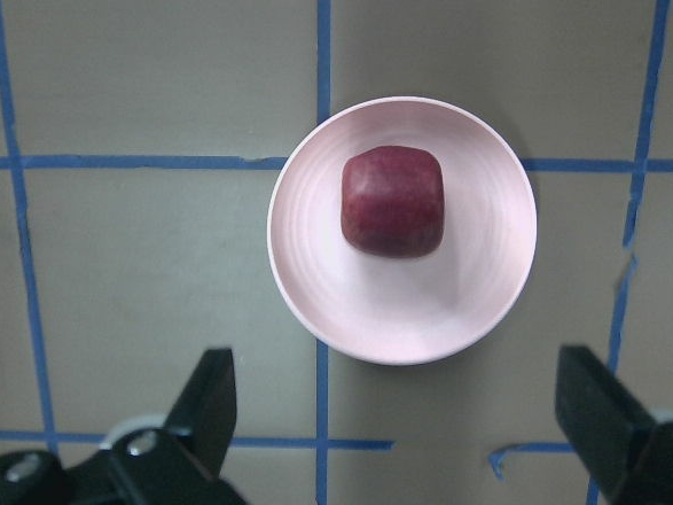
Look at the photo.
1. From the fingertips, how far forward (along the gripper axis) is the plate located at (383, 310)? (Unit: centimetres)
26.1 centimeters
2. Please check if the fingers are aligned to the apple within 3.3 centimeters. Return a boolean.
true
